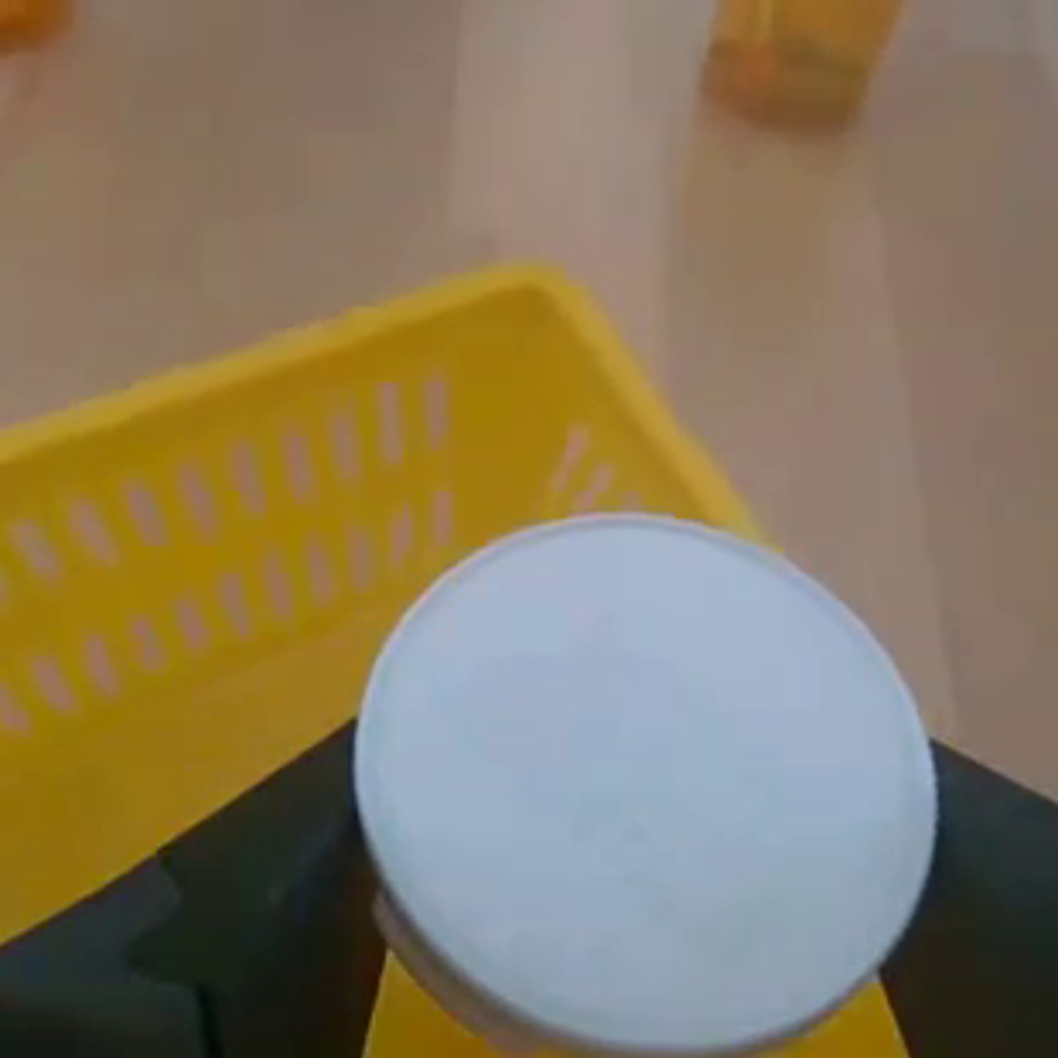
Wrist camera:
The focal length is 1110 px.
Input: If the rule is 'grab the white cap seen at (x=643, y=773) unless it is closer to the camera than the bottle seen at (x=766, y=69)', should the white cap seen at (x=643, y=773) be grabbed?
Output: no
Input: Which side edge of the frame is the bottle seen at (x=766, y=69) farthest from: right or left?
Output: left
